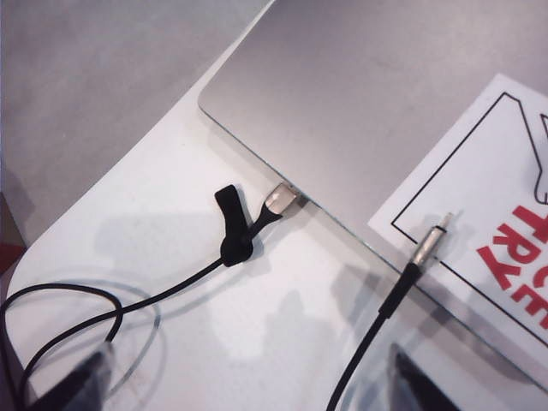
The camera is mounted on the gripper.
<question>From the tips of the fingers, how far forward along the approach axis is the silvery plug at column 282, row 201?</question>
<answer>The forward offset of the silvery plug at column 282, row 201 from the gripper's fingertips along the tool axis is 11.7 cm.</answer>
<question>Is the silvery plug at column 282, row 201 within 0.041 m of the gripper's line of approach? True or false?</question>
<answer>True.</answer>
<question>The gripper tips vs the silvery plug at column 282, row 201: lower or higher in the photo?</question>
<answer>In the photo, the gripper tips appear lower than the silvery plug at column 282, row 201.</answer>
